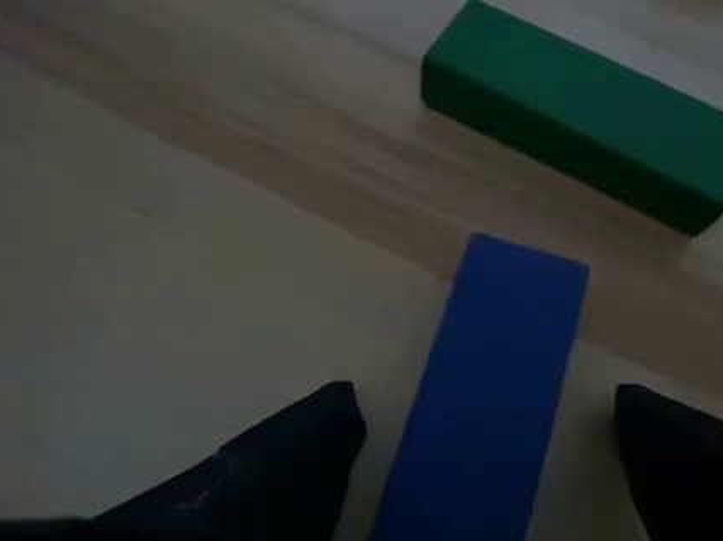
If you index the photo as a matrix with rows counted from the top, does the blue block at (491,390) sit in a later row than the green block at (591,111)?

Yes.

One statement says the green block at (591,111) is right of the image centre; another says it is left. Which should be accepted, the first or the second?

The first.

